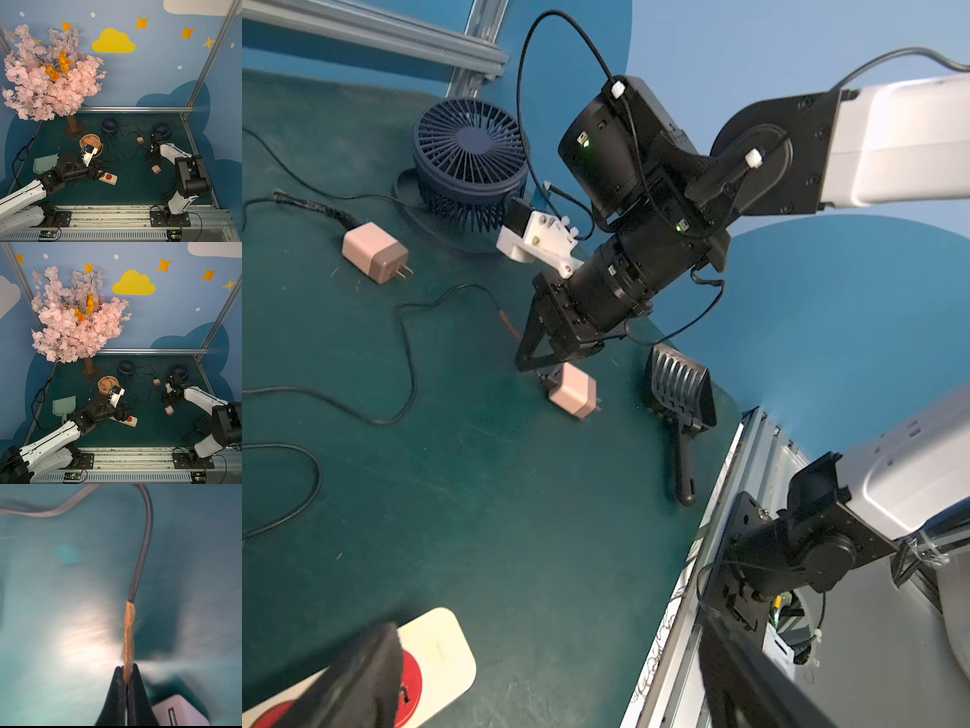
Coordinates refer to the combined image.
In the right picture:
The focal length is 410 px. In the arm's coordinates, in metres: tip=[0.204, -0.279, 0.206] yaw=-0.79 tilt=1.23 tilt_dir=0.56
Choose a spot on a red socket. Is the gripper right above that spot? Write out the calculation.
Red socket: pixel (413, 684)
Where the gripper would land: (370, 698)
Gap right in the image ≈ 0.014 m
Gap up in the image ≈ 0.004 m
Image right, in the arm's axes = (cos(yaw), sin(yaw)) = (cos(-0.79), sin(-0.79)) = (0.704, -0.710)
Image up, in the arm's axes = (-sin(yaw), cos(yaw)) = (0.710, 0.704)
Move = gap right · image right + gap up · image up = 0.014 · (0.704, -0.710) + 0.004 · (0.710, 0.704) = (0.013, -0.007) m
Goal = tip + move = (0.204, -0.279) + (0.013, -0.007) = (0.217, -0.286) m
Length of the move = √(0.013² + (-0.007)²) = 0.015 m
Lined up (within 0.02 m)? 0.015 < 0.02, so yes
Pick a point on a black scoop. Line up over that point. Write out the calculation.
Black scoop: pixel (678, 384)
Where the gripper would land: (370, 698)
Gap right in the image ≈ 0.277 m
Gap up in the image ≈ 0.303 m
Image right, in the arm's axes = (cos(yaw), sin(yaw)) = (cos(-0.79), sin(-0.79)) = (0.704, -0.710)
Image up, in the arm's axes = (-sin(yaw), cos(yaw)) = (0.710, 0.704)
Move = gap right · image right + gap up · image up = 0.277 · (0.704, -0.710) + 0.303 · (0.710, 0.704) = (0.410, 0.017) m
Goal = tip + move = (0.204, -0.279) + (0.410, 0.017) = (0.614, -0.262) m
Length of the move = √(0.410² + 0.017²) = 0.410 m
Lined up before the move (within 0.02 m)? 0.410 ≥ 0.02, so no
